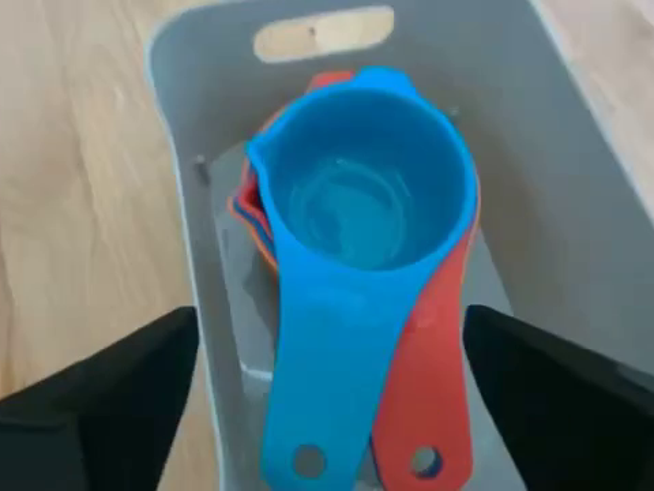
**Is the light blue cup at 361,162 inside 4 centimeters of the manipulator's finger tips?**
No

